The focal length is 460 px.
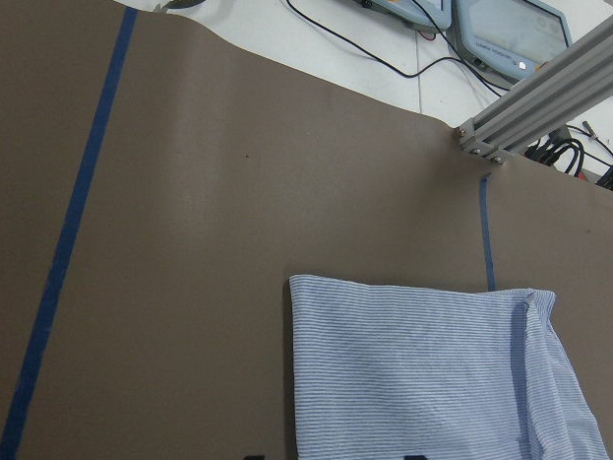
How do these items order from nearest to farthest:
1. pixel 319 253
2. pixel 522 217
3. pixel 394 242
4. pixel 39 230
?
1. pixel 39 230
2. pixel 319 253
3. pixel 394 242
4. pixel 522 217

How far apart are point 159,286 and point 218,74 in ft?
0.675

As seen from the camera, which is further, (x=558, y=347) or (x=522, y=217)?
(x=522, y=217)

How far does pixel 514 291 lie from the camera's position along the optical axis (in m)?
0.485

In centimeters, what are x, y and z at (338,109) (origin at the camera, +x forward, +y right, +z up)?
(47.3, 3.3, 12.4)

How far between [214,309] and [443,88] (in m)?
0.565

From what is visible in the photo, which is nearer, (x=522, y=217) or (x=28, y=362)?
(x=28, y=362)

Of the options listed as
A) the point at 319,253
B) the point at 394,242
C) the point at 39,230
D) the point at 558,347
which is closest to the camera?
the point at 39,230

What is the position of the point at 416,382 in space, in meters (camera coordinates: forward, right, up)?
(0.396, 0.095, -0.132)

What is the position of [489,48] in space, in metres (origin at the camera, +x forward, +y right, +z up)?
(0.776, 0.309, 0.306)

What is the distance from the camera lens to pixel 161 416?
0.302m

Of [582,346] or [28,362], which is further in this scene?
[582,346]

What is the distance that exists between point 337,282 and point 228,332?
106mm

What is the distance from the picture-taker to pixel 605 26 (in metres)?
0.388

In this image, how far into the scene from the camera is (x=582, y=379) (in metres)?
0.493

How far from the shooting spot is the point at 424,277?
0.445m

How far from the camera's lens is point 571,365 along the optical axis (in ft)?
1.598

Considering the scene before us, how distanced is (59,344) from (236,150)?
20.5 cm

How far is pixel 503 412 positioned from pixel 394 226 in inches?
7.88

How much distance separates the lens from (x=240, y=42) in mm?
585

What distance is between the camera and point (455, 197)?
1.651 feet

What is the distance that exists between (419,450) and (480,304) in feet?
0.521

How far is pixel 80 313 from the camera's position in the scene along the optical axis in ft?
0.990
